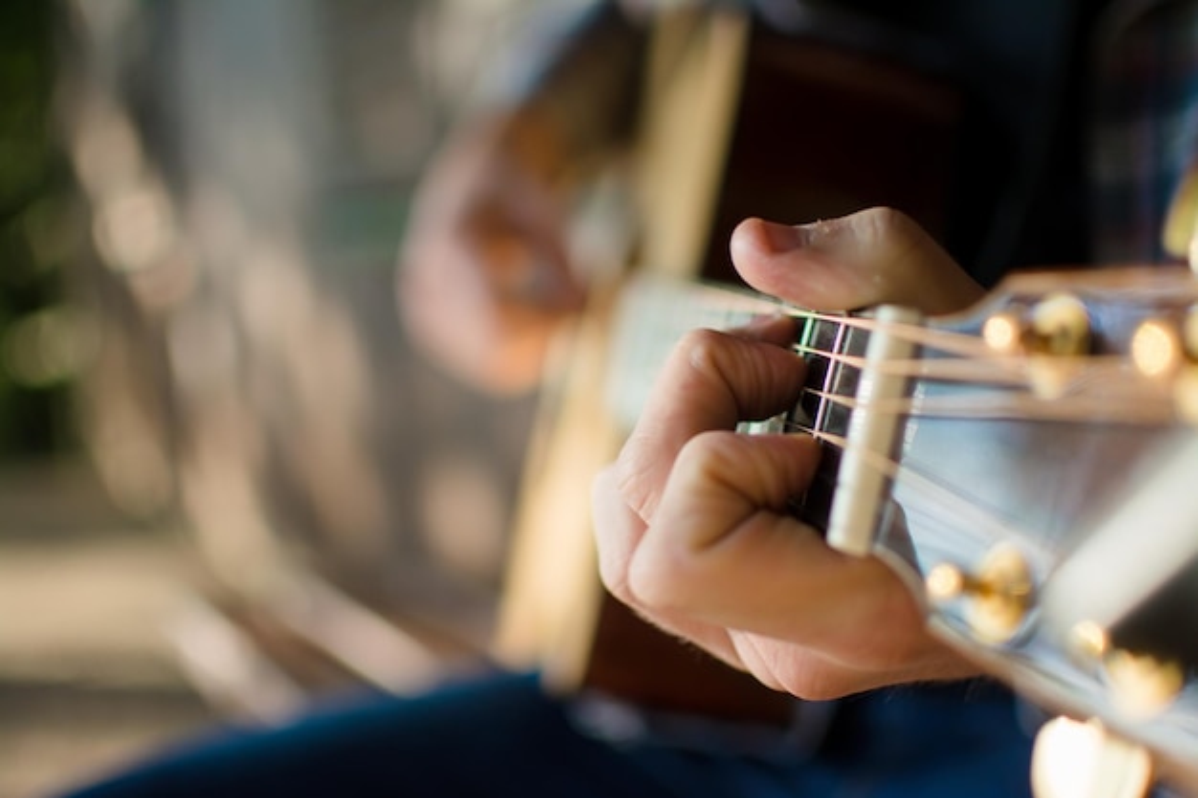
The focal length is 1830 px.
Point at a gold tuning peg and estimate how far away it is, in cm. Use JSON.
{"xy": [1042, 328], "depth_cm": 31.8}
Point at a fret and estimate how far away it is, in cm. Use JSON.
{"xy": [823, 408], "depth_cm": 35.4}
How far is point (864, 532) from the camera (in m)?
0.348
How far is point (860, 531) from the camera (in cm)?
34.8
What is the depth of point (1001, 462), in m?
0.334
